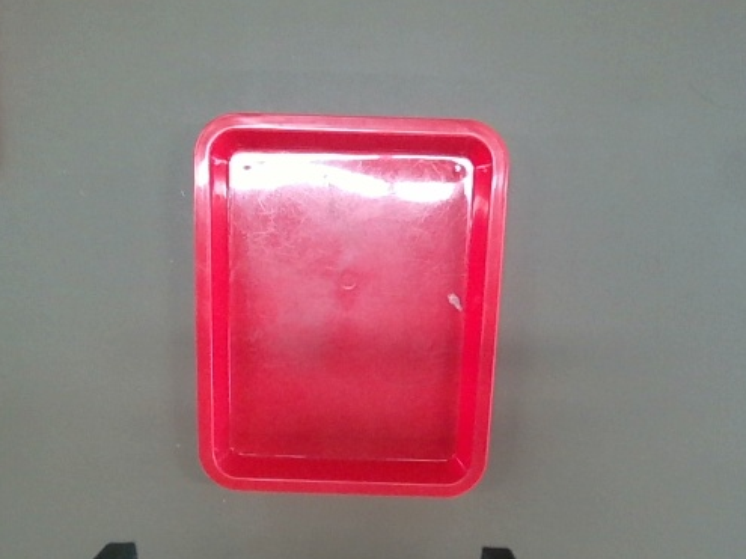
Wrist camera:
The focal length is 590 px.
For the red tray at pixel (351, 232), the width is 26.1 centimeters.
